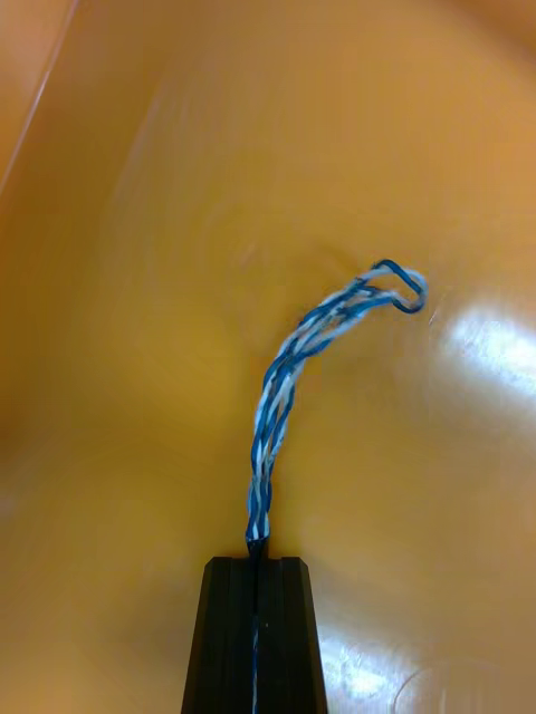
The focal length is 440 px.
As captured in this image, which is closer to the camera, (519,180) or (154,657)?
(519,180)

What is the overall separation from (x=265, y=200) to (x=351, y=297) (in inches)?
1.02

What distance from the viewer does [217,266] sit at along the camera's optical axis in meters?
0.088

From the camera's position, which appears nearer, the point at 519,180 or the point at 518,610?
the point at 519,180

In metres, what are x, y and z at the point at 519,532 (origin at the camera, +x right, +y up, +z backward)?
(0.062, -0.042, -0.104)

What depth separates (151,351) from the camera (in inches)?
3.60

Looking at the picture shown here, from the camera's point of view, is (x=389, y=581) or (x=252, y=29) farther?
(x=389, y=581)

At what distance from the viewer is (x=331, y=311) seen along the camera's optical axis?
3.57 inches

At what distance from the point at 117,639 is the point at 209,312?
0.085 m

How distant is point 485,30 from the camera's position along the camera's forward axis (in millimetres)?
80

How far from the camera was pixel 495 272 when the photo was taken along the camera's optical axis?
0.090m

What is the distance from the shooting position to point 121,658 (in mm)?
109

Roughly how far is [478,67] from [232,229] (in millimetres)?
55

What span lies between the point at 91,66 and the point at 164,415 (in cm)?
6.8

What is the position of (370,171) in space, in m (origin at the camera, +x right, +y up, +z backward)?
(0.022, 0.036, -0.085)

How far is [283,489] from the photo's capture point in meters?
0.100

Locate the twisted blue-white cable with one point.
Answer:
[279,402]

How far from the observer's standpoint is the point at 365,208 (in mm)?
87
